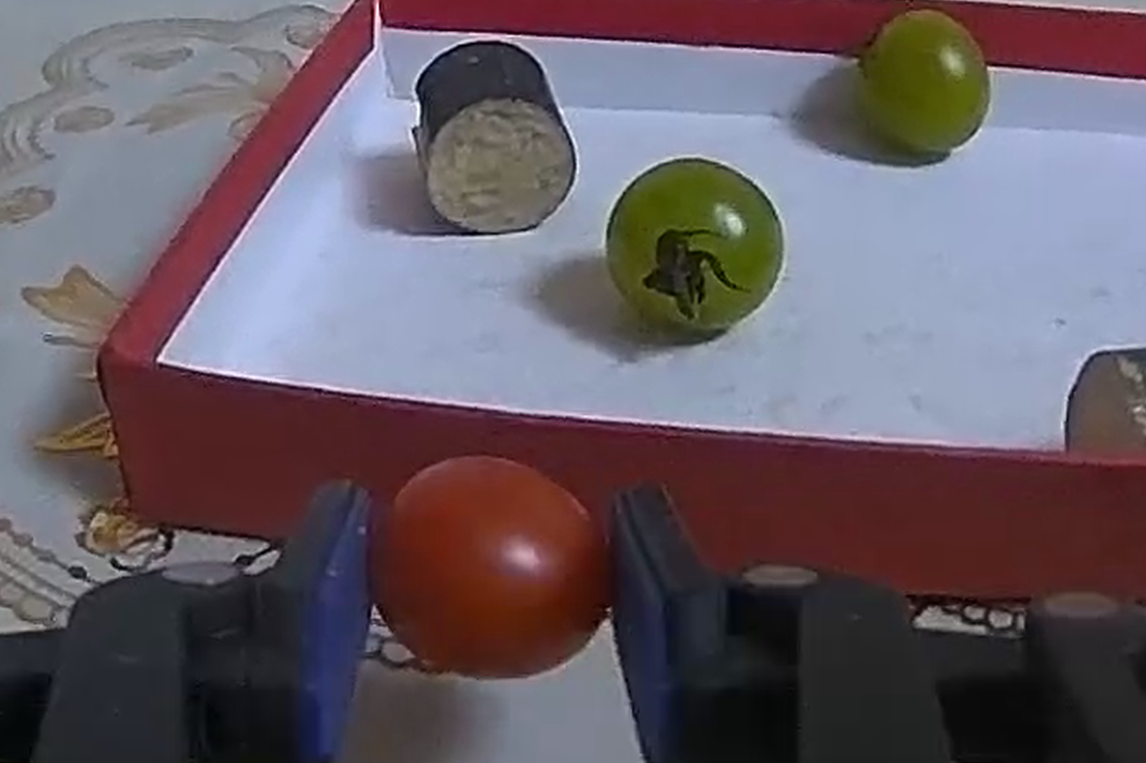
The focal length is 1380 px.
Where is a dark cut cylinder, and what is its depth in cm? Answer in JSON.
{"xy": [490, 139], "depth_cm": 29.9}
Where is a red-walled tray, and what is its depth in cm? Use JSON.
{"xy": [305, 339], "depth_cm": 27.3}
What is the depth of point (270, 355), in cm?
26.7
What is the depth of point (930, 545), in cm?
19.5
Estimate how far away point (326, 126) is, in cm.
32.9
